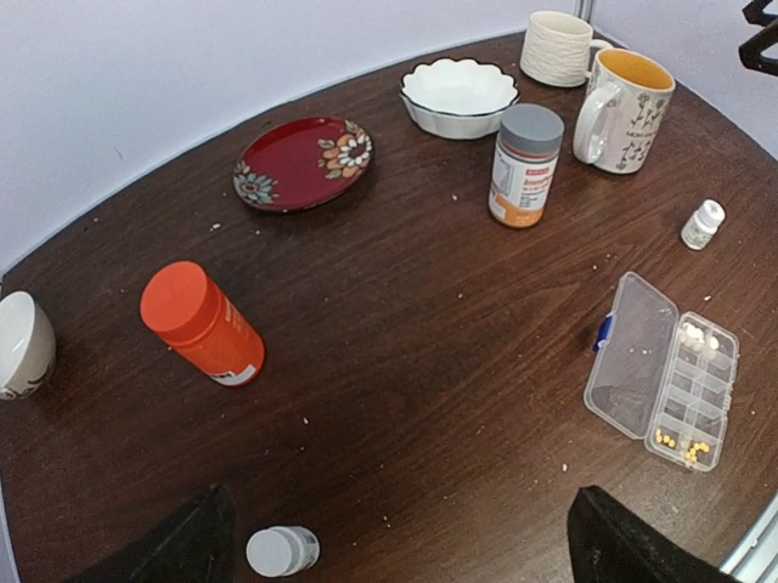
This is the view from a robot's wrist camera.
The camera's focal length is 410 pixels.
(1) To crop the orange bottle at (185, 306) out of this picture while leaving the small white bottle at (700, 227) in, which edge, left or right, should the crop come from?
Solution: left
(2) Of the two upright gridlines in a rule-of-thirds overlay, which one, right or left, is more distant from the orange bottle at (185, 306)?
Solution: right
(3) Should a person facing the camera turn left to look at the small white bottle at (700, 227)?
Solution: yes
